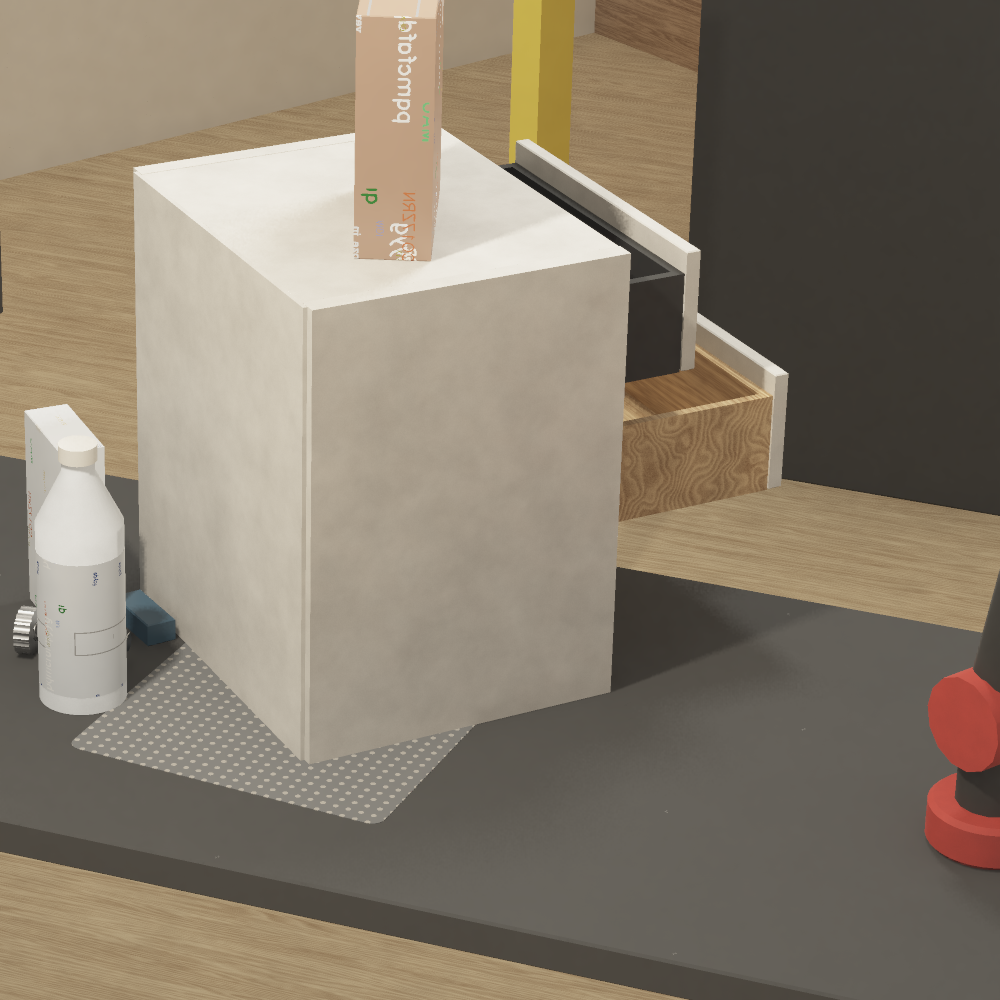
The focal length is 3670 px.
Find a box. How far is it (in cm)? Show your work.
Pixel: (397, 128)
Edge pixels: (355, 129), (440, 130)
Apparent size = √((440 − 355)² + (130 − 129)²) = 85 px
Real size ≈ 6.3 cm
Distance from the camera = focal length × real size ÷ apparent size = 3670 × 6.3 ÷ 85 = 272.0 cm
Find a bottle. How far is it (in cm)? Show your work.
Pixel: (80, 588)
Edge pixels: (77, 435), (83, 714)
Apparent size = √((83 − 77)² + (714 − 435)²) = 279 px
Real size ≈ 22.3 cm
Distance from the camera = focal length × real size ÷ apparent size = 3670 × 22.3 ÷ 279 = 293.3 cm
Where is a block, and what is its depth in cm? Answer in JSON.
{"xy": [148, 619], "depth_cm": 295.9}
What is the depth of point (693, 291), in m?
2.82
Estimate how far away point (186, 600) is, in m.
2.95
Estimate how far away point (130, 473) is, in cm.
509.3
